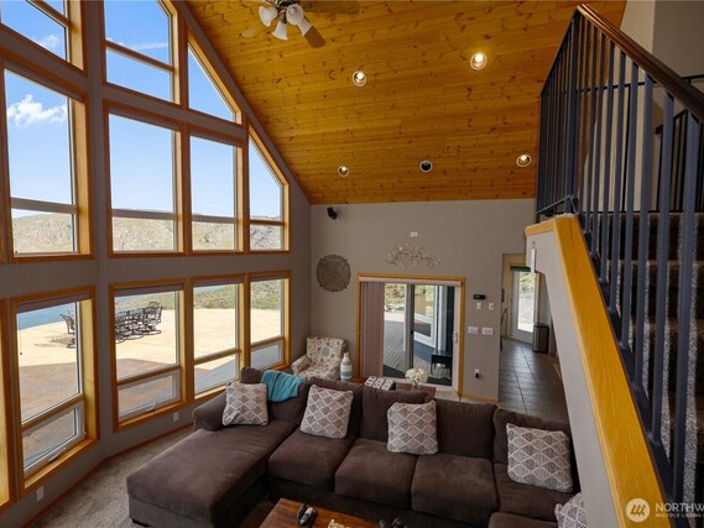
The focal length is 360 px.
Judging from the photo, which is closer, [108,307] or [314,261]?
[108,307]

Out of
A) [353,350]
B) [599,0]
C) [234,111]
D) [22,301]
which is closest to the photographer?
[22,301]

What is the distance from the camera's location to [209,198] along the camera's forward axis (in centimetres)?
526

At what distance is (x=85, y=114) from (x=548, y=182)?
4.36 metres

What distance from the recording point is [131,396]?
4.38 meters

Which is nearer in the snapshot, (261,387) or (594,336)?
(594,336)

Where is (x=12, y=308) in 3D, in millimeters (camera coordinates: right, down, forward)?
(-2831, 372, 2979)

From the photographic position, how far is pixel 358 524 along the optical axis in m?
2.71

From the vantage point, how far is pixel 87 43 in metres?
3.74

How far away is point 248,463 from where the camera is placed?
330cm

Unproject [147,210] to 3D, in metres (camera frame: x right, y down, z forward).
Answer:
(-2.54, -0.66, 4.48)

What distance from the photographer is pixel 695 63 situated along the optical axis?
293 centimetres

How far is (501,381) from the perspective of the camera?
7.16 metres

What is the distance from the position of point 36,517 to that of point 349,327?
4.88 metres

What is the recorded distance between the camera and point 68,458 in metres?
3.60

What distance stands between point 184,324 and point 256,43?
12.3 ft

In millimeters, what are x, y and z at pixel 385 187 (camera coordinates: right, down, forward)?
(576, -1336, 6370)

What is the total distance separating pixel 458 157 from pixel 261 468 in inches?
186

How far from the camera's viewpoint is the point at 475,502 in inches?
115

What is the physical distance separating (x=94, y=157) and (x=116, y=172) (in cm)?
31

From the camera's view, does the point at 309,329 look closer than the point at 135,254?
No

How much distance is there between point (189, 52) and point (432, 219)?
4.46 meters

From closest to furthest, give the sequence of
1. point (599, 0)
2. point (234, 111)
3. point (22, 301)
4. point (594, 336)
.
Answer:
point (594, 336) < point (22, 301) < point (599, 0) < point (234, 111)
